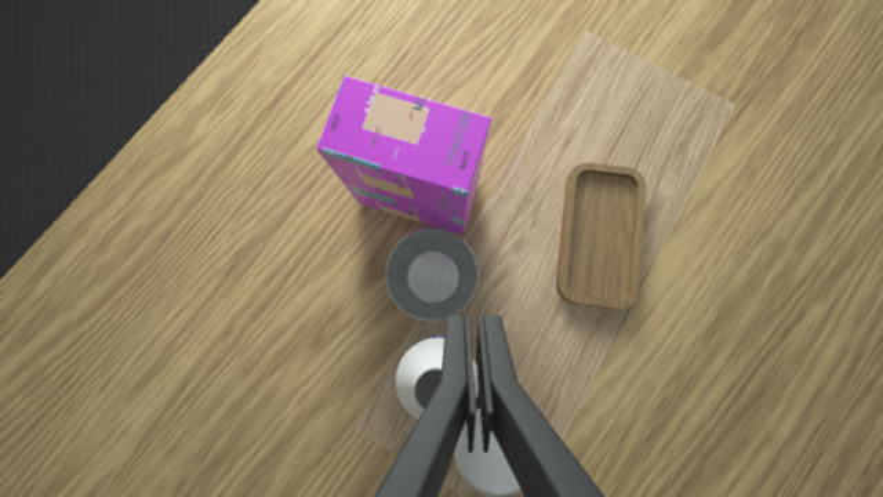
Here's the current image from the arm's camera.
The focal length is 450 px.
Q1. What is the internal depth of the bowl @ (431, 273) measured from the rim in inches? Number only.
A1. 1.3

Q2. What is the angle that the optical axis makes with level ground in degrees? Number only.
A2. 81

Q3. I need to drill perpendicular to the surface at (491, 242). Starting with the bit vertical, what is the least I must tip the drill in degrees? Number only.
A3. 0

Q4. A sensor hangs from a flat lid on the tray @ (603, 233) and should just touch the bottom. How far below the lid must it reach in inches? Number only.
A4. 0.4

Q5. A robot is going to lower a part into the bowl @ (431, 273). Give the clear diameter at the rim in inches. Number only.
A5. 3.8

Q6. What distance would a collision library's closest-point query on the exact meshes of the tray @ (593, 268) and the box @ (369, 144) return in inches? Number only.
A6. 4.0

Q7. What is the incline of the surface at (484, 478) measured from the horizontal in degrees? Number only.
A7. 0

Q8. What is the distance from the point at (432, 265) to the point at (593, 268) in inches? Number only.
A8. 7.1

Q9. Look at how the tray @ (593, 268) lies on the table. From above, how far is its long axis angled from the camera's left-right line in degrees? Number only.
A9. 82

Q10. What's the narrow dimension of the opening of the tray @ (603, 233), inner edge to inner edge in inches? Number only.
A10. 2.7

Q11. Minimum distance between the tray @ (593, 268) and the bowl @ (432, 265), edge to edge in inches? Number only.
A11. 3.6

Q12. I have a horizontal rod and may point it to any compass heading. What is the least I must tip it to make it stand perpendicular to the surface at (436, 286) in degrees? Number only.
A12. 90

